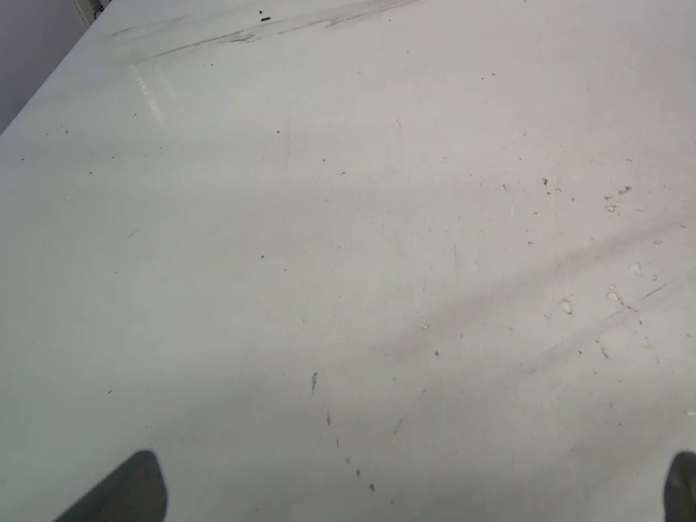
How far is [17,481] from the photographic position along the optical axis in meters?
0.19

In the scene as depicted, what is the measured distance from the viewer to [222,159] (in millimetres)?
264

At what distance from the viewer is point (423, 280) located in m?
0.20

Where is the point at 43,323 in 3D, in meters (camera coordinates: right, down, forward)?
(-0.120, 0.021, 0.225)

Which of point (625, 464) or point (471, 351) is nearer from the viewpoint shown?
point (625, 464)

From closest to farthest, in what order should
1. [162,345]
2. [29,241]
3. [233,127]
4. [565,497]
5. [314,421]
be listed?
[565,497], [314,421], [162,345], [29,241], [233,127]

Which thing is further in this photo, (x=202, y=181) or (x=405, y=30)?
(x=405, y=30)

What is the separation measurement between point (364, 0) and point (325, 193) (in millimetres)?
175

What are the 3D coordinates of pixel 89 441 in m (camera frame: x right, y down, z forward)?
(-0.085, 0.056, 0.192)

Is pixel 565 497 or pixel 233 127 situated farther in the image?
pixel 233 127

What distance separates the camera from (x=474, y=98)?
0.26m

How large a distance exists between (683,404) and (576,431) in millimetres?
37

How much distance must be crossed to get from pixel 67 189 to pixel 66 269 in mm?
51

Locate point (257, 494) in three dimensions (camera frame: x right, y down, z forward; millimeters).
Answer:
(-26, 66, 170)

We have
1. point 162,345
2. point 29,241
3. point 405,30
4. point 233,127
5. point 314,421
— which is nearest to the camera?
point 314,421

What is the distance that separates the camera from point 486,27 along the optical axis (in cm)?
29.6

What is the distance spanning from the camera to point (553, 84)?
25.5 cm

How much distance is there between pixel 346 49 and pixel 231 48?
77 mm

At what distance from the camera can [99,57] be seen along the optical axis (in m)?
0.34

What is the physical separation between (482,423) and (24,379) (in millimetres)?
170

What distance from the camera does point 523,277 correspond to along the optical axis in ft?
0.63

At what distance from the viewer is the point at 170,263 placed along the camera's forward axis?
23.1 cm

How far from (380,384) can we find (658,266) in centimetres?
11.7
